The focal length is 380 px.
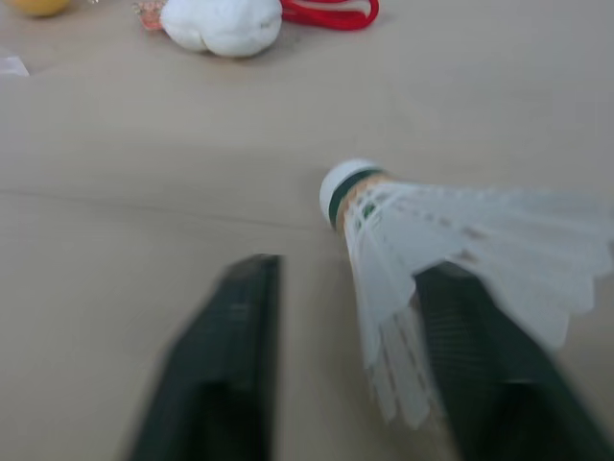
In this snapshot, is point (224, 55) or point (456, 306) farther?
point (224, 55)

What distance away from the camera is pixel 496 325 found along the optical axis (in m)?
0.064

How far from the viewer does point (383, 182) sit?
0.120 meters

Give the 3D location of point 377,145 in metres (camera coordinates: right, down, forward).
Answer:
(0.030, -0.037, 0.162)

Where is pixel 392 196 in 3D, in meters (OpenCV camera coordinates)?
(0.025, -0.010, 0.111)

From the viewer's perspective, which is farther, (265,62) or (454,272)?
(265,62)

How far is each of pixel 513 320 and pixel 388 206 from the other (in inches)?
1.95

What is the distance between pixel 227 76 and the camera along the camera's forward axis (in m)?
0.222

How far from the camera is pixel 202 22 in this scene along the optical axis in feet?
0.704

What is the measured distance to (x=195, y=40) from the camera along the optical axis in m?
0.226

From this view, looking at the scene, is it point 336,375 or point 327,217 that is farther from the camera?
point 327,217

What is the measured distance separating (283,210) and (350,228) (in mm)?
39

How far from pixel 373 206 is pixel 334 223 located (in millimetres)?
20

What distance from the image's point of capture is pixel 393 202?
10.9 cm

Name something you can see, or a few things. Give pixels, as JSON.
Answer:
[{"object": "shuttlecock", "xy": [460, 231]}]

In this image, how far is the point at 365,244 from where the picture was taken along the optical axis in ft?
0.327

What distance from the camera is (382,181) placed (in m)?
0.121

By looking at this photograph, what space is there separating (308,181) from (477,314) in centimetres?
9.5
